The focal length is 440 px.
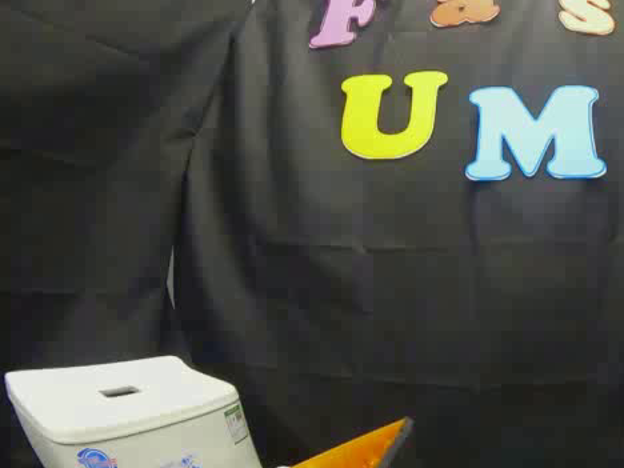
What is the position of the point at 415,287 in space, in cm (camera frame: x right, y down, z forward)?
(24.4, 14.6, 101.8)

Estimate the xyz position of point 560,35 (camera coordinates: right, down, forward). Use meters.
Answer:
(0.646, -0.688, 1.004)

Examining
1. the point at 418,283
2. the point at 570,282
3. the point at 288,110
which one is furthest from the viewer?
the point at 288,110

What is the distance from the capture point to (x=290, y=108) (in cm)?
129.2

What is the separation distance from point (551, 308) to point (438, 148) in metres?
0.546

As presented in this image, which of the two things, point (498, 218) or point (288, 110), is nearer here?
point (498, 218)

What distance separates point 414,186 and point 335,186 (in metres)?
0.219

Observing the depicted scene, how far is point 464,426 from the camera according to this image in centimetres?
91.3

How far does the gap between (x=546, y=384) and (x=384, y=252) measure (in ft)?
1.750

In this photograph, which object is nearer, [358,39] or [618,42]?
[618,42]

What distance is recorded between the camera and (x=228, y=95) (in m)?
1.408

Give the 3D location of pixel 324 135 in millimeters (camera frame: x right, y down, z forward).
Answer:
(21, -314, 1234)

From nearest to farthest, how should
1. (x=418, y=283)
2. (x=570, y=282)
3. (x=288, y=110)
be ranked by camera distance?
1. (x=570, y=282)
2. (x=418, y=283)
3. (x=288, y=110)

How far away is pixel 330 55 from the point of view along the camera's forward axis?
1321mm

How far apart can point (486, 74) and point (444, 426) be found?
1.075m

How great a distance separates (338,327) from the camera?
108.7cm

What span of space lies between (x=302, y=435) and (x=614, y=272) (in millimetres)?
946

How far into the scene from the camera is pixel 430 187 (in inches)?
41.75

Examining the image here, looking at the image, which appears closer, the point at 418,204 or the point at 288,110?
the point at 418,204

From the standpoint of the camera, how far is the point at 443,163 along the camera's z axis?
106.1 cm

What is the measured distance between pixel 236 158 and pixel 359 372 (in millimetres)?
773

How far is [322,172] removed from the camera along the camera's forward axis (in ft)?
3.959

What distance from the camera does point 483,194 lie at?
993 mm
